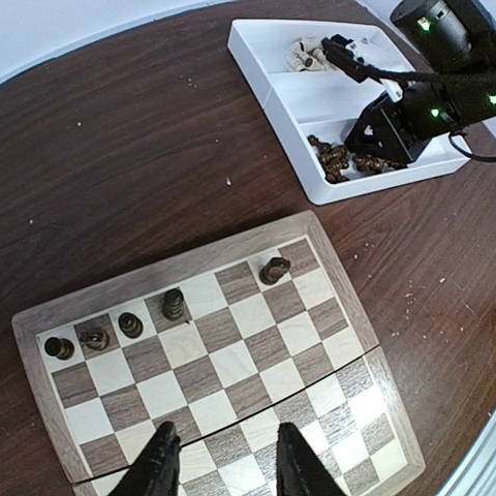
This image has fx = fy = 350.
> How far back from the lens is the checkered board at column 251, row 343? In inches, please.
Depth: 10.8in.
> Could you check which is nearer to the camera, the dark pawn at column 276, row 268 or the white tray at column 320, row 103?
That would be the dark pawn.
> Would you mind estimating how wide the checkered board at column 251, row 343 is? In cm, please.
Somewhere near 14.3cm.
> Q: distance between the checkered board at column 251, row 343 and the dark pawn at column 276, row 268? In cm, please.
About 6.5cm, straight-line.
